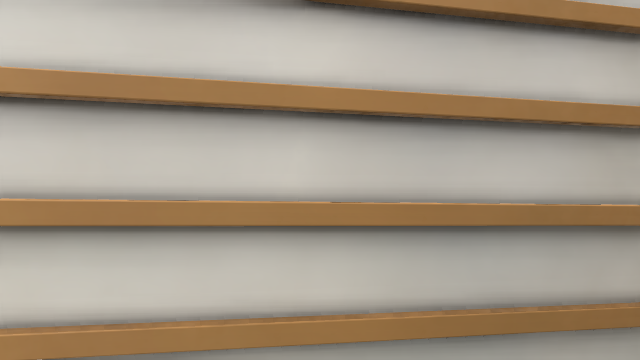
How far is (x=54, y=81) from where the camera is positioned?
0.30m

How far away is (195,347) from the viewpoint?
0.31m

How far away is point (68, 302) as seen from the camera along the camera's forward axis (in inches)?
12.24

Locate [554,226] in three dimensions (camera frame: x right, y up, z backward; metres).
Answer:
(0.276, -0.055, -0.389)

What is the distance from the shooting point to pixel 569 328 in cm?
37.0

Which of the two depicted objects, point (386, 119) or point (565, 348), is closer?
point (386, 119)

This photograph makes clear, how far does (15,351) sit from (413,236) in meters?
0.39

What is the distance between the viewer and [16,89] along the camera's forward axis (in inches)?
11.55

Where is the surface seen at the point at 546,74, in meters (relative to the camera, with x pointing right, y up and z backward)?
(0.269, 0.125, -0.392)

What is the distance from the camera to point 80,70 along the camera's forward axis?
1.041ft

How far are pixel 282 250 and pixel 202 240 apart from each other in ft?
0.26

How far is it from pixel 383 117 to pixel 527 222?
0.647 feet

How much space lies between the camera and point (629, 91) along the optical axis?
409mm

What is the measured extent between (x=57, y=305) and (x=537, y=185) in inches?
20.42

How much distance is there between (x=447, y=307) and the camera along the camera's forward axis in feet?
1.20

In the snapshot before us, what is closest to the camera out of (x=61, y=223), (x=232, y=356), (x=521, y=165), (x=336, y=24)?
(x=61, y=223)

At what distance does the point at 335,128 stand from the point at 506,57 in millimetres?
221

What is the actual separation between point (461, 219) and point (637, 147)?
0.26 metres

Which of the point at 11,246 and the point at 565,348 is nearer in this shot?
the point at 11,246

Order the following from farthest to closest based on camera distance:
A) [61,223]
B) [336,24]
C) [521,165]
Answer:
[521,165], [336,24], [61,223]

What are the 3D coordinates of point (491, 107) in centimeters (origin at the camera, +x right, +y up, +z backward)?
(18.8, 7.9, -36.2)

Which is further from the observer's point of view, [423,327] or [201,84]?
[423,327]

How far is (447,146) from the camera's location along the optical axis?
371 mm
